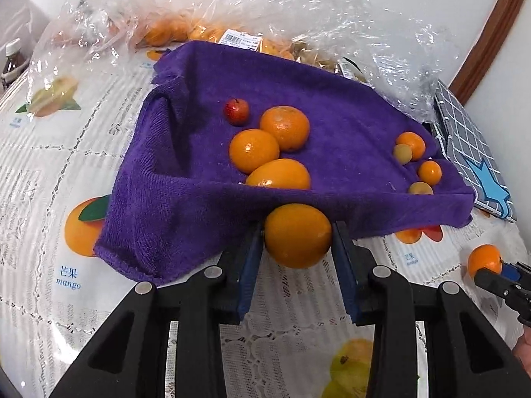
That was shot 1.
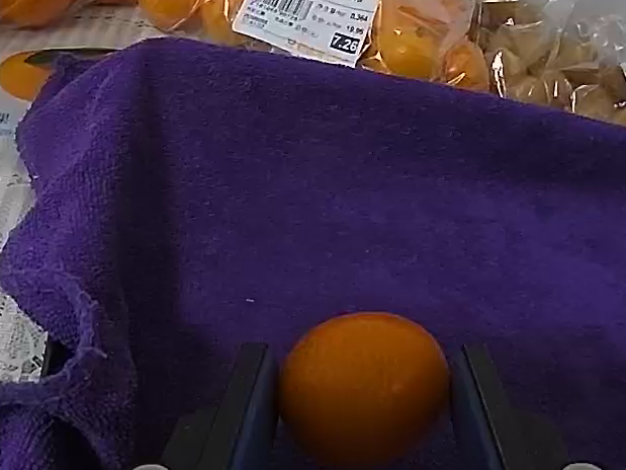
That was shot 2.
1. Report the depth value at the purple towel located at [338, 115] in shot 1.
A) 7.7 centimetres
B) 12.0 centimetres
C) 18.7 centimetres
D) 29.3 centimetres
D
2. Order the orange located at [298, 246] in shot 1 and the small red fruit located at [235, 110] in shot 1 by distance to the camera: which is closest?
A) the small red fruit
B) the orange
B
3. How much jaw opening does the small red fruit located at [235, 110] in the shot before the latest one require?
2.2 centimetres.
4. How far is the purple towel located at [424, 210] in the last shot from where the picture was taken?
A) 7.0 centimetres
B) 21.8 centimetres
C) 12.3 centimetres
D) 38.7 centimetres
B
